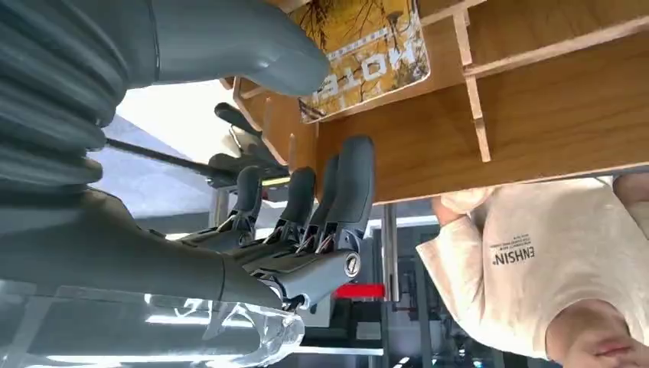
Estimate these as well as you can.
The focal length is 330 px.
In this photo, of pixel x=435, y=259 and pixel x=493, y=80, the more distant one is pixel x=435, y=259.
Pixel x=538, y=301 is more remote from the camera than pixel x=268, y=100 by 0.474 m.
distance from pixel x=519, y=83 to pixel x=509, y=81 is roughly 0.005 m
The actual distance between pixel x=449, y=183 and pixel x=435, y=259 is close to 0.644 m.
From where the picture was taken, pixel x=519, y=83 is about 0.168 m away.
The depth at pixel x=449, y=183 is 0.171 m.
Looking through the camera, pixel x=509, y=81 is about 0.171 m away.
